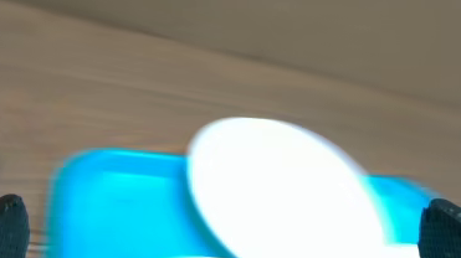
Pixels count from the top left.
Q: I need to line up with the tray at (104,204). How far sideways? [cm]
A: 9.2 cm left.
Q: how far ahead along the gripper direction is the tray at (104,204)
[cm]
A: About 16.5 cm.
